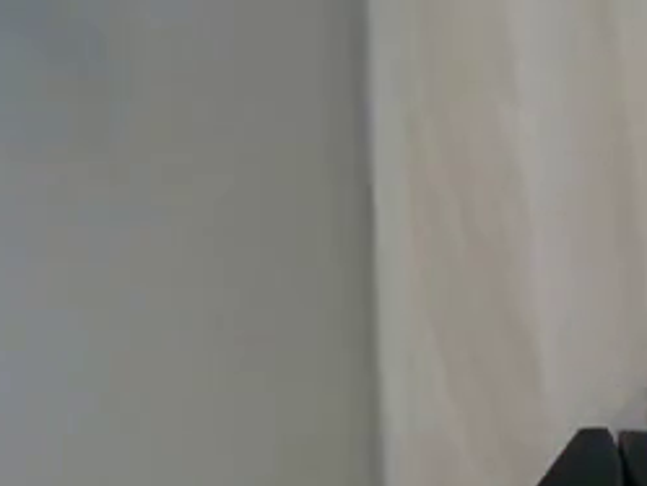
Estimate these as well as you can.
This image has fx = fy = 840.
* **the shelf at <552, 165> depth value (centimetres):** 26.1
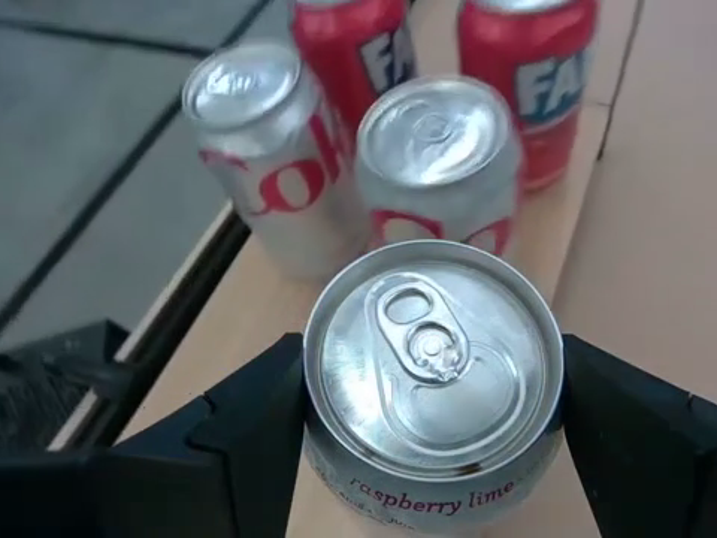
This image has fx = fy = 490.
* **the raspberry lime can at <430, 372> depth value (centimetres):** 8.8
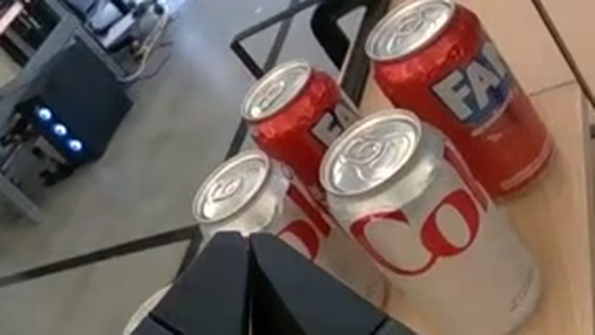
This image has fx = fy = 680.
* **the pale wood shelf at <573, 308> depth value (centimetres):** 36.6
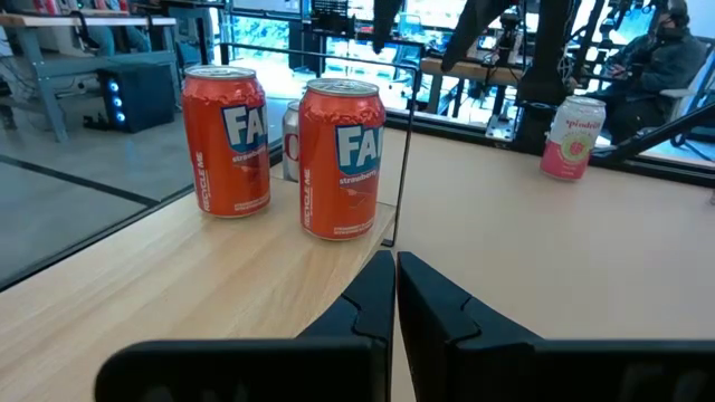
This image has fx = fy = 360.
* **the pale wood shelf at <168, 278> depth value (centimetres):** 24.8
